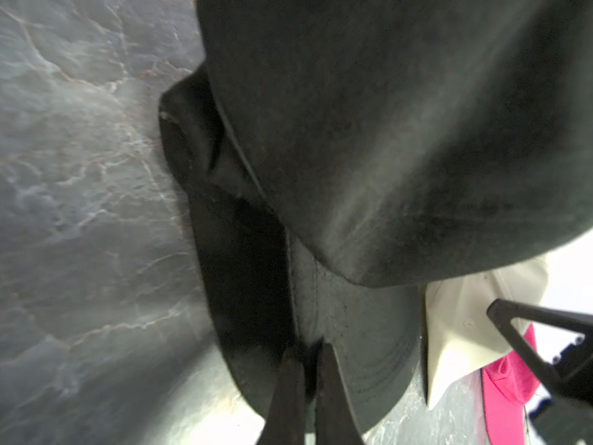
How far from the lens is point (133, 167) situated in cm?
9.1

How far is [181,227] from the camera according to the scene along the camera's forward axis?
100mm

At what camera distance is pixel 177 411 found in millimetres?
93

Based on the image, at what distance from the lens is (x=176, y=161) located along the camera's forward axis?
0.320ft

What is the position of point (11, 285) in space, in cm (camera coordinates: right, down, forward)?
(-7.7, 1.6, 6.9)

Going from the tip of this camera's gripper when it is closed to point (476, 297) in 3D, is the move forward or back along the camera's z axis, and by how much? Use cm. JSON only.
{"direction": "forward", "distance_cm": 11.0}

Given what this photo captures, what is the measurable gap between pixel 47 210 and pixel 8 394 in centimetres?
4.6

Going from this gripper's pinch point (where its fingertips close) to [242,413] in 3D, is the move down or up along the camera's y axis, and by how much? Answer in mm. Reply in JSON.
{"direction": "down", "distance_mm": 28}

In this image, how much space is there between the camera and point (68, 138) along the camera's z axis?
0.262ft

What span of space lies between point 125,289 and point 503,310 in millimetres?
215

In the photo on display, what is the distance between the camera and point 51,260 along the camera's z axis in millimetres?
75

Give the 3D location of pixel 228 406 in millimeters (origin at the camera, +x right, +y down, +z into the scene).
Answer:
(-28, 72, 106)

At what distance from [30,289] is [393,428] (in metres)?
0.228

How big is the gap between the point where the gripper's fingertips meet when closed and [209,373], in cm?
3.8

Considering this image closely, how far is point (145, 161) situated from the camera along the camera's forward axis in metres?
0.094

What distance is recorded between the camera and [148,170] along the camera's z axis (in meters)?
0.094

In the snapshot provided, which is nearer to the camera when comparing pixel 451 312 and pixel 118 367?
pixel 118 367

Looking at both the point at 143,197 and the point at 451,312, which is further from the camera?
the point at 451,312

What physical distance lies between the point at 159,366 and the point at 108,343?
0.019 metres

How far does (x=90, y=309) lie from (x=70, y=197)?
0.033m

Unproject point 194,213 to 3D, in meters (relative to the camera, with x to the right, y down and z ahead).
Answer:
(-0.041, -0.004, 0.102)

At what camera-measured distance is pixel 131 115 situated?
3.62 inches

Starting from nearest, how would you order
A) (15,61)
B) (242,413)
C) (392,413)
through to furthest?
1. (15,61)
2. (242,413)
3. (392,413)

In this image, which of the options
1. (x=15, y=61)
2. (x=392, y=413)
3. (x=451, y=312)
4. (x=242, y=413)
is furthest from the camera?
(x=451, y=312)

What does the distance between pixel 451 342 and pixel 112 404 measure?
234mm

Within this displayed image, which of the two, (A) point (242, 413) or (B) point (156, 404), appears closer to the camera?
(B) point (156, 404)

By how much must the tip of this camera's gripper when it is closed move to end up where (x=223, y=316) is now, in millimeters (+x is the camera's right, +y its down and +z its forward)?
(-32, -13, 10)
